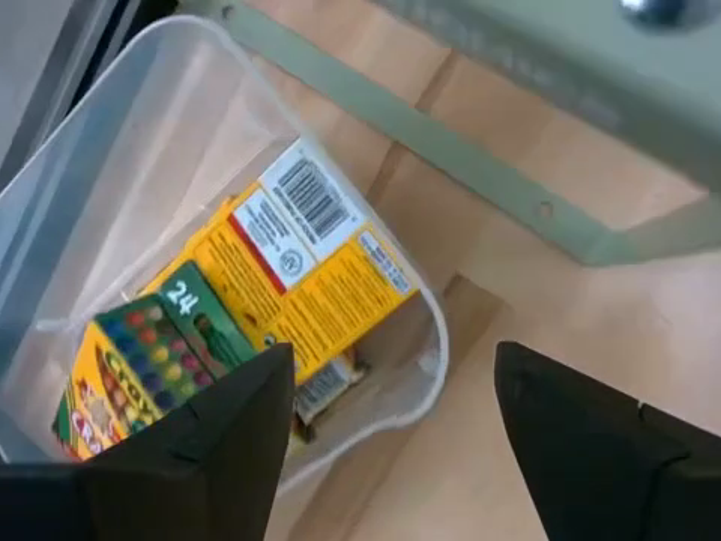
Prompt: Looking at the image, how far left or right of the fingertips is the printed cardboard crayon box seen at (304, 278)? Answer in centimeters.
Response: 2.9 centimeters left

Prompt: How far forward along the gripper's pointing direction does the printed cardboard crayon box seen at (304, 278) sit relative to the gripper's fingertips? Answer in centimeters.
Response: around 7.3 centimeters

